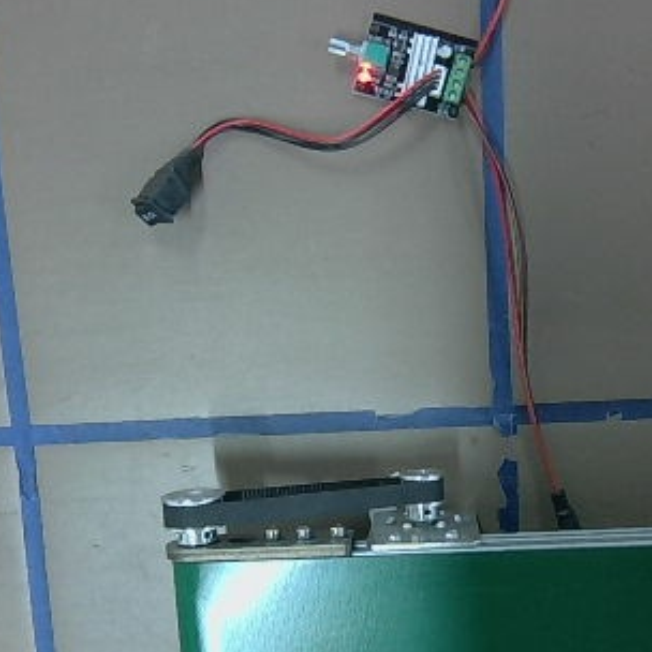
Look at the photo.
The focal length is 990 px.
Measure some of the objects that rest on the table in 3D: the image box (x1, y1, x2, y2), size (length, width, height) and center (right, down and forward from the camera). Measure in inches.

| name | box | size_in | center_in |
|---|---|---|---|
| black power connector | [133, 148, 204, 225] | [1.6, 0.7, 1.0] | [-2.8, -2.5, 18.8] |

